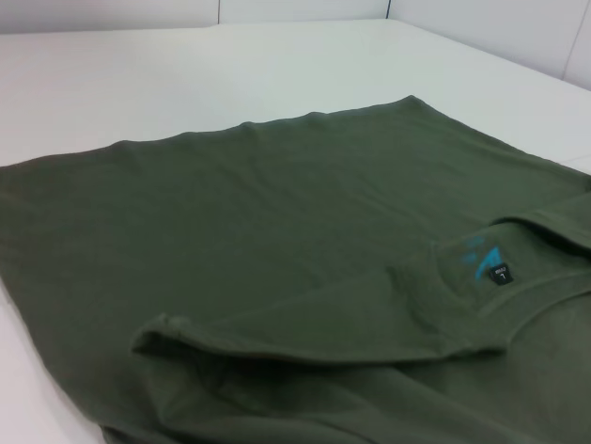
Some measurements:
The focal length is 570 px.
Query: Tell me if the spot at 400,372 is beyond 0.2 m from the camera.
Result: Yes
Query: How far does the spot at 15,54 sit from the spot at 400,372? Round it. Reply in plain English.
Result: About 0.63 m, straight-line.
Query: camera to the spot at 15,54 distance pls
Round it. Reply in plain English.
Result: The depth is 0.70 m.
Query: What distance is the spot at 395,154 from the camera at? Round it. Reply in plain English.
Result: Close to 0.57 m.
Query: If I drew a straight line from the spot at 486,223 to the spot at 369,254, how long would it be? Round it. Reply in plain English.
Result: I'd say 0.12 m.
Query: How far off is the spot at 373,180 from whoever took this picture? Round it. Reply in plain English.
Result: Its depth is about 0.52 m.
